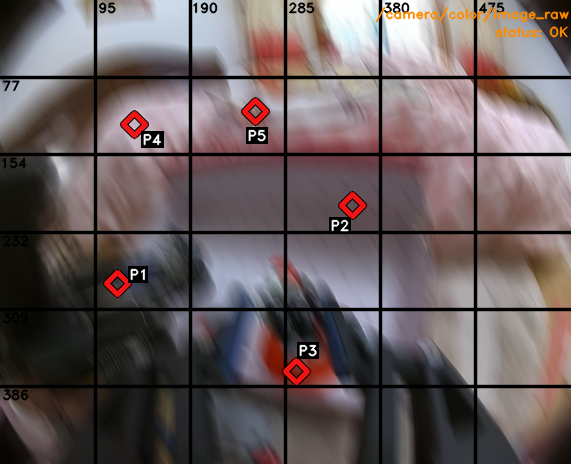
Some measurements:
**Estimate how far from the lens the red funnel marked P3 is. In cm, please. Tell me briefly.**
12.8 cm, roughly.

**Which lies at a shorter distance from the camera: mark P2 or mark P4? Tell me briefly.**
Going with mark P2.

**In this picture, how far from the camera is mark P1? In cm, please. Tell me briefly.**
About 13.3 cm from the camera.

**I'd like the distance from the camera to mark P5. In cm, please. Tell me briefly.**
Around 23.3 cm.

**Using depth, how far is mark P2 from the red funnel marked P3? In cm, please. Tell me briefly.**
Somewhere around 14.9 cm.

